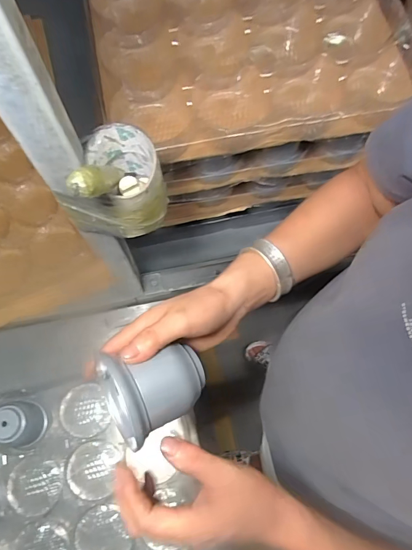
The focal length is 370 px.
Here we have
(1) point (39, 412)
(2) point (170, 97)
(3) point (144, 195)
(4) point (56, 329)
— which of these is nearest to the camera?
(3) point (144, 195)

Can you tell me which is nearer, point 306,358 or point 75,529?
point 306,358

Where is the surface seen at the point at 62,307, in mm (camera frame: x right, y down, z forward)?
(-288, 73, 729)

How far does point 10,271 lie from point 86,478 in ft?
1.369

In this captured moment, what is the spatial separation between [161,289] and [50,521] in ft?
1.492

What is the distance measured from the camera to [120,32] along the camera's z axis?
1.923ft

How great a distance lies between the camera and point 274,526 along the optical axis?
282 millimetres

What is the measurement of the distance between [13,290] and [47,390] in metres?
0.207

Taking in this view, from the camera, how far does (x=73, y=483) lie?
0.619 m

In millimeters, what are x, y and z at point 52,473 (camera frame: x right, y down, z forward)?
(-278, 364, 625)

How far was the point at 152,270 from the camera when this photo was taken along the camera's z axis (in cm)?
74.3

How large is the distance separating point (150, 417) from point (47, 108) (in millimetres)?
259

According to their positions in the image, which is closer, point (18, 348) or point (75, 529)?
point (75, 529)

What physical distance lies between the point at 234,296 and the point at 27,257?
0.535 metres

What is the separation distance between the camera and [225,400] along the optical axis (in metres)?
1.374

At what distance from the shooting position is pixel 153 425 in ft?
1.002

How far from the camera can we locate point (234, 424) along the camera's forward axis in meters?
1.460

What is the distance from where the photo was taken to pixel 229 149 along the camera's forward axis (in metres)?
0.530

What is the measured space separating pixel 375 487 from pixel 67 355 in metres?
0.600

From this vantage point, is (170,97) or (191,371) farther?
(170,97)

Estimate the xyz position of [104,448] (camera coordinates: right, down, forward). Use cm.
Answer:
(-18.7, 32.4, 64.2)

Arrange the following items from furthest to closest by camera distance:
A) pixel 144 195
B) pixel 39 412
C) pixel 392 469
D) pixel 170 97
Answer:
pixel 39 412 → pixel 170 97 → pixel 144 195 → pixel 392 469

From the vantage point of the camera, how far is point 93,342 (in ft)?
2.373
